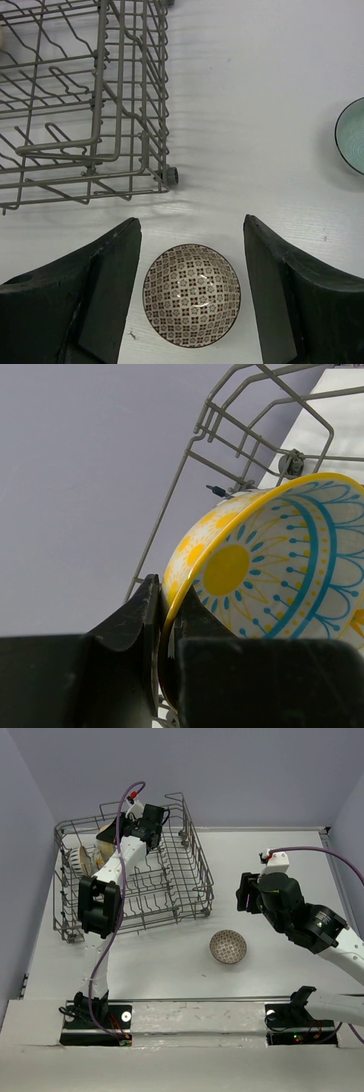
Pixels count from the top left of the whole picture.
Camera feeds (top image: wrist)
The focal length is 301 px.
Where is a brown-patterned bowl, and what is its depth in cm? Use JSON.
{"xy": [192, 294], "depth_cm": 39.7}
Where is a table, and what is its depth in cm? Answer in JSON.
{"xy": [277, 114], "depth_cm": 45.3}
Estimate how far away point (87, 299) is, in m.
0.081
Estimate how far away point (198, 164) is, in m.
0.451
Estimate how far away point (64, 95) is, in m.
0.468
